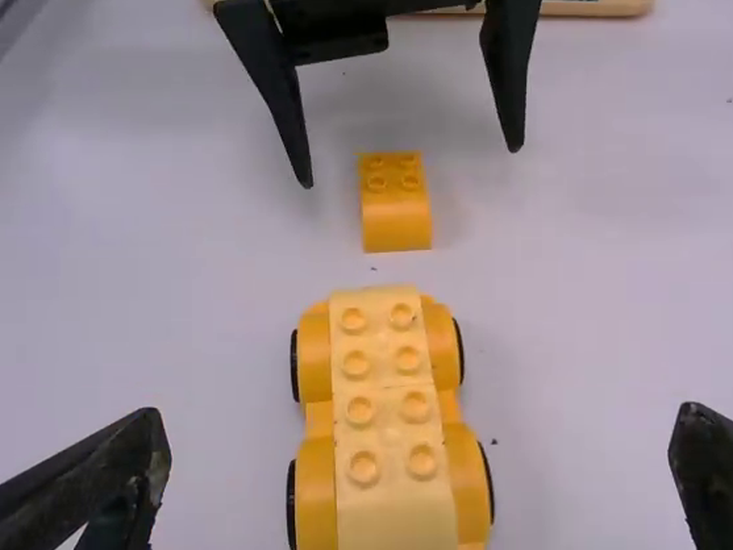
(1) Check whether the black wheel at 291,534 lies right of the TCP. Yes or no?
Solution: No
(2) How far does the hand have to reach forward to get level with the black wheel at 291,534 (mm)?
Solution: 30
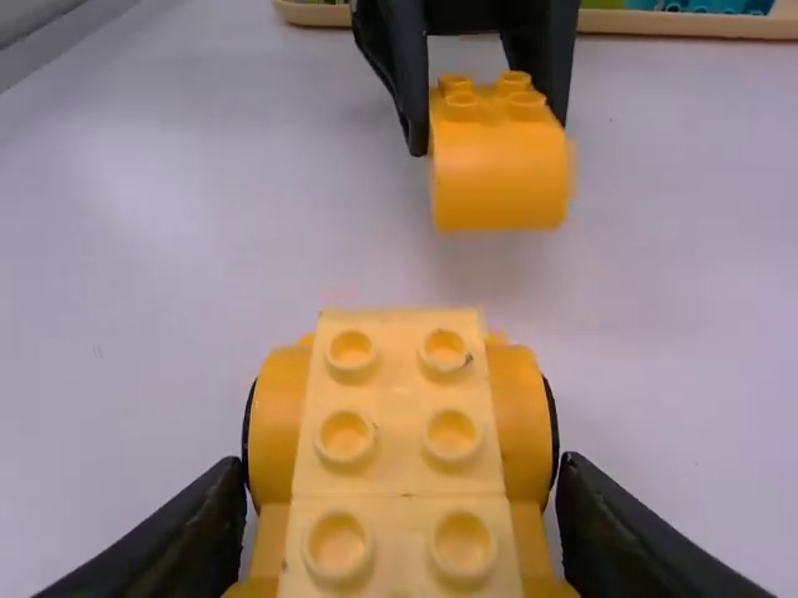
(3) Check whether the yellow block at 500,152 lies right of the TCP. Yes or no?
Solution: Yes
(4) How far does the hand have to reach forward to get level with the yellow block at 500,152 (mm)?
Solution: 47
